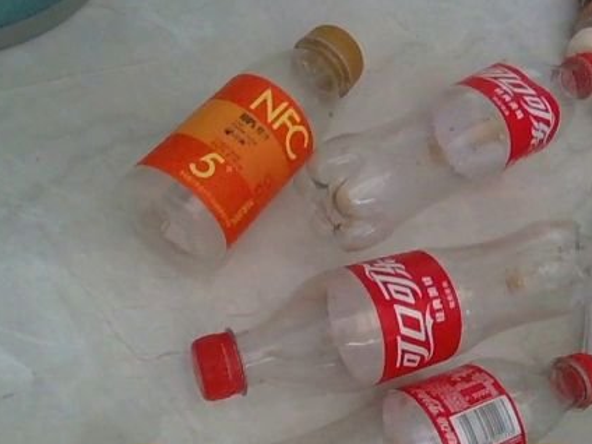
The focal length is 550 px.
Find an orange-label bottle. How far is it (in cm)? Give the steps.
Location: (235, 152)
Endpoints: (194, 112), (279, 189)
Span in pixels = √((279 − 194)² + (189 − 112)²) = 115 px
Physical span ≈ 5.4 cm
Depth = focal length × physical span / span in pixels = 550 × 5.4 / 115 = 25.8 cm
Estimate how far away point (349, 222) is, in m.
0.29
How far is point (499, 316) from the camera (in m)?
0.30
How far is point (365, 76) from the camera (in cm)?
36.4
